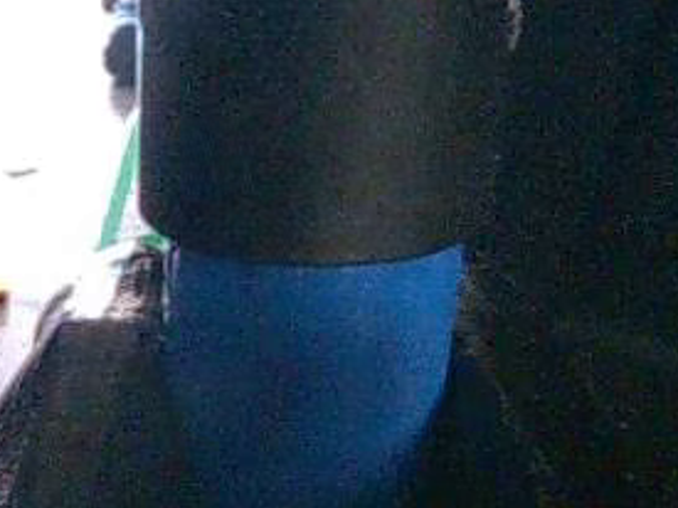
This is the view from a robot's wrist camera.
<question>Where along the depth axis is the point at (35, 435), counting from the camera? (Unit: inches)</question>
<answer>Somewhere near 3 inches.</answer>
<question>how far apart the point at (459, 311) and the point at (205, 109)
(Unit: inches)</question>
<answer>My estimate is 1 inch.</answer>
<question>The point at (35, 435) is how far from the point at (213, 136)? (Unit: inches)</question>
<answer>roughly 1 inch</answer>
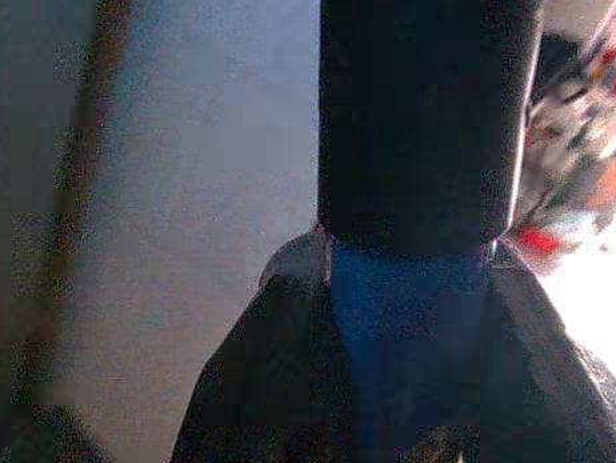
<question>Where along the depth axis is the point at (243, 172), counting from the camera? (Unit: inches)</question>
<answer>Somewhere near 23 inches.</answer>
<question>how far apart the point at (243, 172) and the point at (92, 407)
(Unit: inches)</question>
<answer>My estimate is 21 inches.</answer>
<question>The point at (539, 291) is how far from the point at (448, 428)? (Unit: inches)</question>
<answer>roughly 1 inch</answer>
